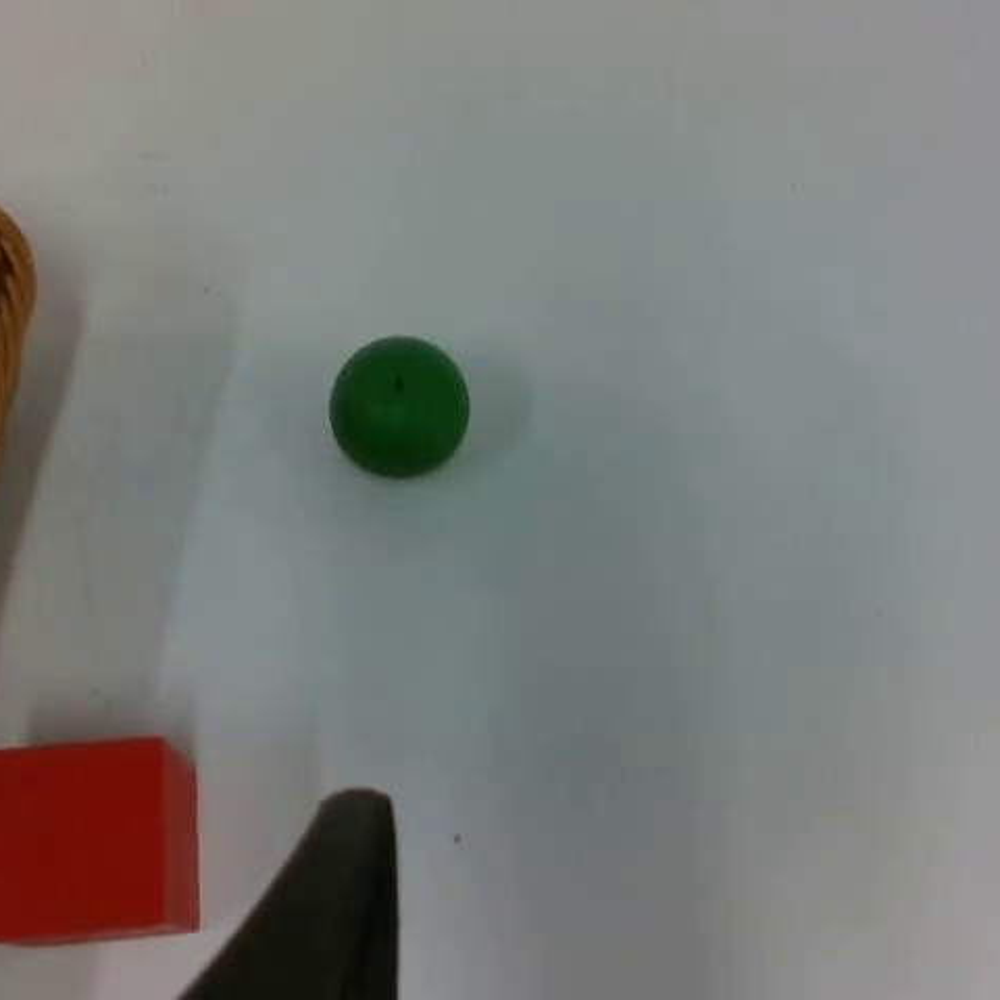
Q1. The red cube at <86, 848> is fixed in place; which horizontal direction should the green ball be shifted to reach it?
A1. left

Q2. Would a 7.9 centimetres gap between the fingers be wide enough for the green ball? Answer yes or no.
A2. Yes

Q3. If the robot picked up the green ball and carried it over to the red cube at <86, 848>, would it move up or down in the image?
A3. down

